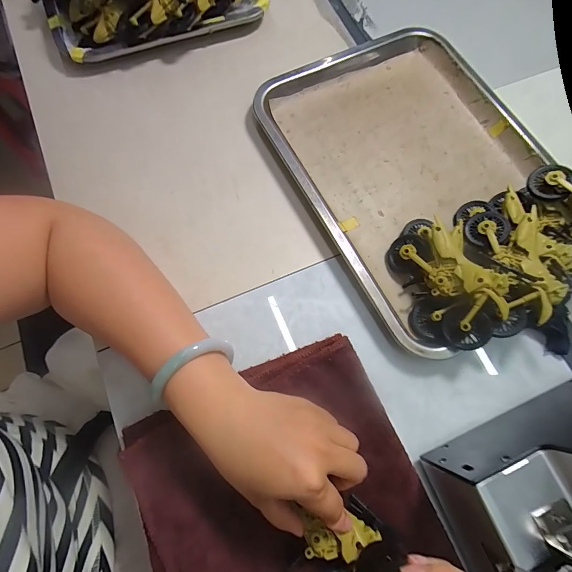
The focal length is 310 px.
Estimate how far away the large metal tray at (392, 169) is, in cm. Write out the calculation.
Opposite edges: (272, 78), (450, 358)
True span: about 36.2 cm
Apparent span = sqrt((450 - 272)^2 + (358 - 78)^2) = 332 px
Distance from the camera = focal length * true span / apparent span = 310 * 36.2 / 332 = 33.8 cm
